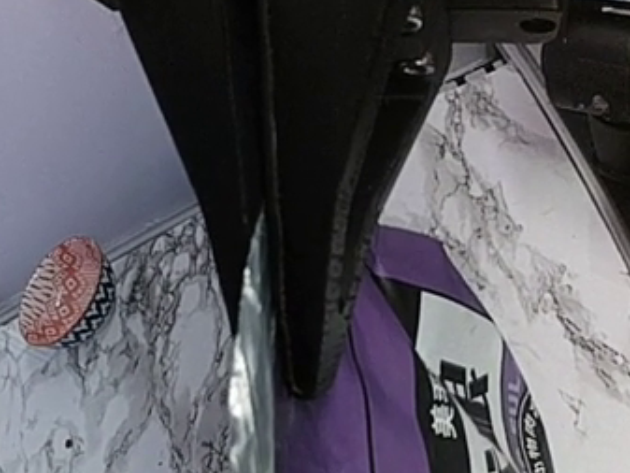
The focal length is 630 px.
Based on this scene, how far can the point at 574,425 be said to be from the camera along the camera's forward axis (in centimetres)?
34.6

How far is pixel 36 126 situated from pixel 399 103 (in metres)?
0.544

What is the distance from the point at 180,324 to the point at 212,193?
0.468 meters

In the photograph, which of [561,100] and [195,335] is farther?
[195,335]

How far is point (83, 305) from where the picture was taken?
59.3cm

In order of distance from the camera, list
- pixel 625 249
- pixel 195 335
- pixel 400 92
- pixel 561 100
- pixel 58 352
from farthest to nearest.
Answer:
pixel 58 352, pixel 195 335, pixel 625 249, pixel 561 100, pixel 400 92

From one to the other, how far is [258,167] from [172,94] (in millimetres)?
18

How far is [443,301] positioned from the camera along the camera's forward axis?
0.176 m

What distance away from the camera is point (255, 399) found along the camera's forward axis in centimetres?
8.8

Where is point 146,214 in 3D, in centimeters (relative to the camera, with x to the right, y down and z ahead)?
(-18.9, -2.7, 69.6)

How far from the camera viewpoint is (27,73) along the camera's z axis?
53.2 centimetres

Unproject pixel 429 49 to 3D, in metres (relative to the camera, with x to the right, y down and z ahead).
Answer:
(0.022, -0.036, 0.116)

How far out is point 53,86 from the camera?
54.9 cm

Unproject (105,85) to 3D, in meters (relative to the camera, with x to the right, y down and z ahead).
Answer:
(-0.193, -0.145, 0.560)

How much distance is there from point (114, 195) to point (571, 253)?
47.4 centimetres

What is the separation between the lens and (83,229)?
2.289ft

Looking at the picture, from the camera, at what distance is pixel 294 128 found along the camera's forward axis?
0.088 m

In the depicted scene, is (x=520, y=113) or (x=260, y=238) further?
(x=520, y=113)

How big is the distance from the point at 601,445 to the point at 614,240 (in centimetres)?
14.0

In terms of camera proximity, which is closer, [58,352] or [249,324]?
[249,324]

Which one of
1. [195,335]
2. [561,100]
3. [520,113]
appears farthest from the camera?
[195,335]

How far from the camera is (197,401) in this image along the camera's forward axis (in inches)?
19.33

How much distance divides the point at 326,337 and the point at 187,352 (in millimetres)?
446
